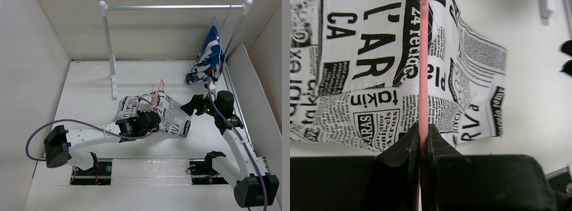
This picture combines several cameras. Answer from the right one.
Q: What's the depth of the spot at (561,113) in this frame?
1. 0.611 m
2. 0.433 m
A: 2. 0.433 m
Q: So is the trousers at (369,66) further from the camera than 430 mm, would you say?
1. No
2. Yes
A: 1. No
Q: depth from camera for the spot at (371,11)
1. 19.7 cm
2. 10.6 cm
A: 1. 19.7 cm
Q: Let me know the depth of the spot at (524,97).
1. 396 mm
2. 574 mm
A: 1. 396 mm
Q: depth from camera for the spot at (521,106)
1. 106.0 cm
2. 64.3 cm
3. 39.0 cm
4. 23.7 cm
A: 3. 39.0 cm
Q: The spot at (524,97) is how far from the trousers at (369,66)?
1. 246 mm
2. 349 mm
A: 2. 349 mm
